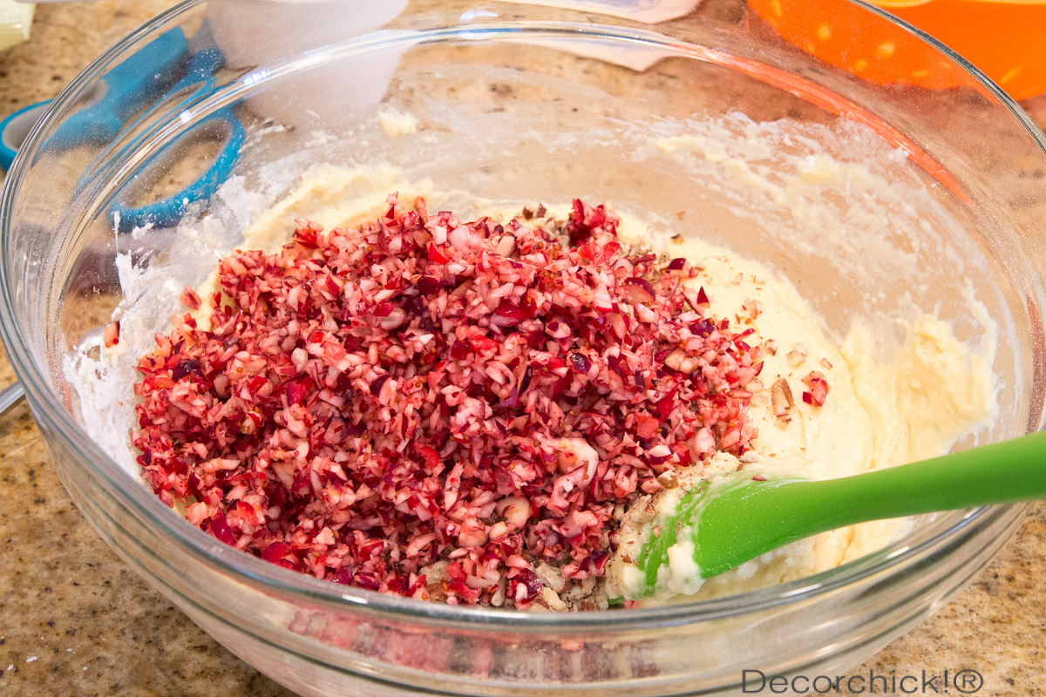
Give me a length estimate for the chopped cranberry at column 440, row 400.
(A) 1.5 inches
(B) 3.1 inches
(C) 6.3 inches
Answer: C
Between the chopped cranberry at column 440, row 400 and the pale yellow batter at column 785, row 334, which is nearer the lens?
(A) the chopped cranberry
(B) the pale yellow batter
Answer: A
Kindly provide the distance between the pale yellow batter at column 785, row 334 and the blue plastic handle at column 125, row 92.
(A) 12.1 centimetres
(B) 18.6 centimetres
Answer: B
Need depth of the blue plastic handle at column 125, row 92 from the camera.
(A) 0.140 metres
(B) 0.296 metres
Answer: B
